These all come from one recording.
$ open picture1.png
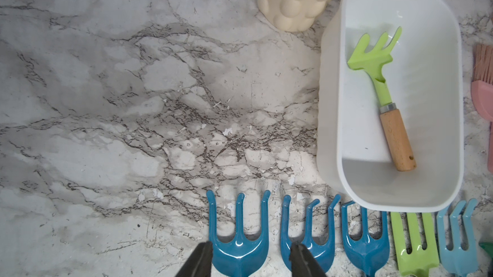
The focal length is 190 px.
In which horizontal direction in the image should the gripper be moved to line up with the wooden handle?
right
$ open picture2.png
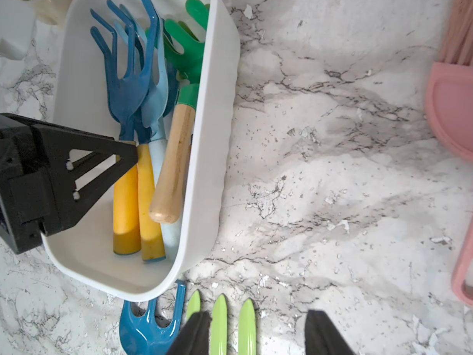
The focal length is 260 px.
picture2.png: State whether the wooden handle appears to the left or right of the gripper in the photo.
left
